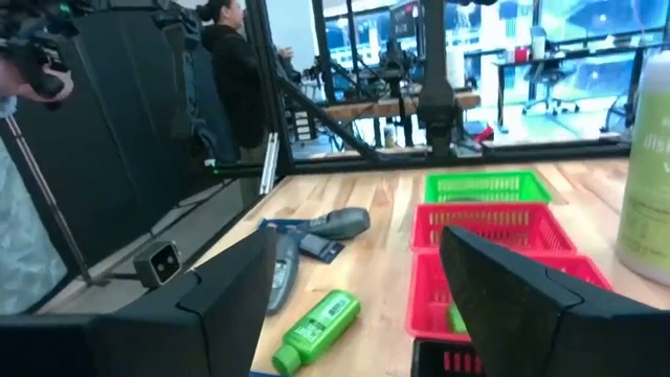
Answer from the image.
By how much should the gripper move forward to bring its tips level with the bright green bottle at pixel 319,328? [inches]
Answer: 5.9 in in the pointing direction.
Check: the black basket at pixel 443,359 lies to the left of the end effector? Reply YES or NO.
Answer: NO
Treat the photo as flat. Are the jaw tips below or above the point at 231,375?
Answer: In the photo, the jaw tips are above the point at 231,375.
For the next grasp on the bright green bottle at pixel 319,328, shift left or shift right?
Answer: Easy: left.
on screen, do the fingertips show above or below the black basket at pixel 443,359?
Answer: In the shot, the fingertips are above the black basket at pixel 443,359.
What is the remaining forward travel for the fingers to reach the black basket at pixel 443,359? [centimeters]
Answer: Roughly 8.7 cm ahead of the tips.
